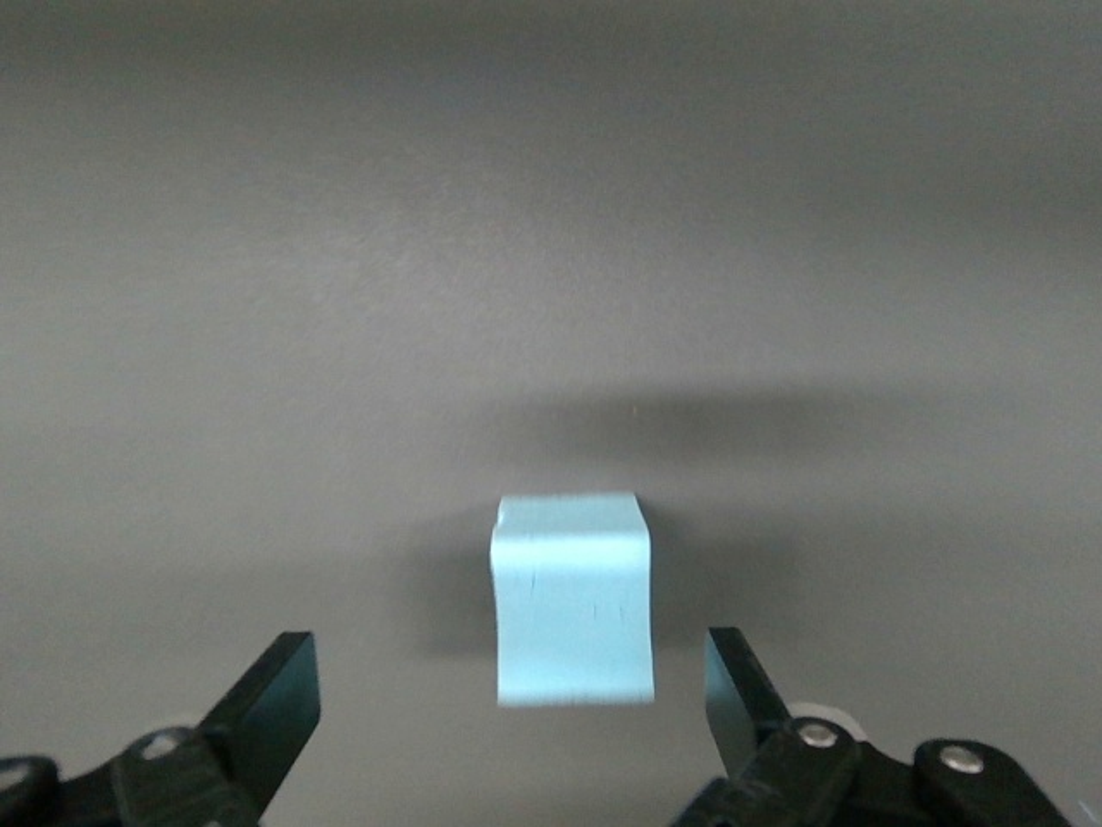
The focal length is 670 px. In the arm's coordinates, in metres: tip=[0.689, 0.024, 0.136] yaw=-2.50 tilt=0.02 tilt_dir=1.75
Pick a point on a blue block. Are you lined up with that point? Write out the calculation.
Blue block: pixel (569, 555)
Going straight down, the gripper lands at: (528, 580)
Offset right in the picture ≈ 0.014 m
Offset up in the picture ≈ 0.008 m
Picture right, in the arm's axes = (cos(yaw), sin(yaw)) = (cos(-2.50), sin(-2.50)) = (-0.801, -0.598)
Picture up, in the arm's axes = (-sin(yaw), cos(yaw)) = (0.598, -0.801)
Move = offset right * picture right + offset up * picture up = 0.014 * (-0.801, -0.598) + 0.008 * (0.598, -0.801) = (-0.006, -0.015) m
New position = tip + move = (0.689, 0.024) + (-0.006, -0.015) = (0.683, 0.009) m
Distance to move = sqrt((-0.006)^2 + (-0.015)^2) = 0.016 m
Lined up (within 0.02 m)? 0.016 < 0.02, so yes
